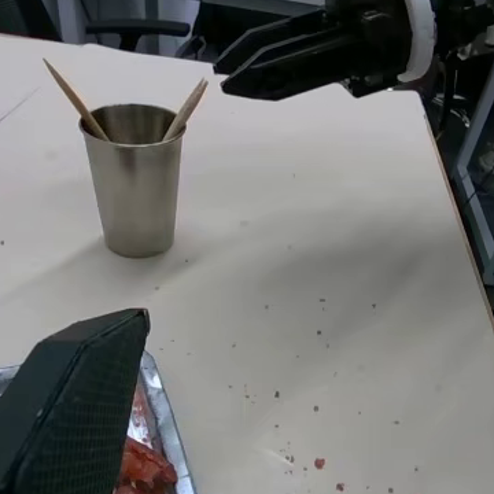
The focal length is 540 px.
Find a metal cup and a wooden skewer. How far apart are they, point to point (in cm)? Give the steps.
Metal cup: pixel (135, 168), depth ~ 32.5 cm
Wooden skewer: pixel (95, 126), depth ~ 34.0 cm
Gap across the image ~ 4.2 cm
Depth gap = 34.0 - 32.5 = 1.5 cm
Distance = sqrt(gap across the image**2 + depth gap**2) = sqrt(4.2**2 + 1.5**2) = 4.5 cm
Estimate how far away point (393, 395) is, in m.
0.300
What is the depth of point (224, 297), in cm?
34.6
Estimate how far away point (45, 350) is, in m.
0.077
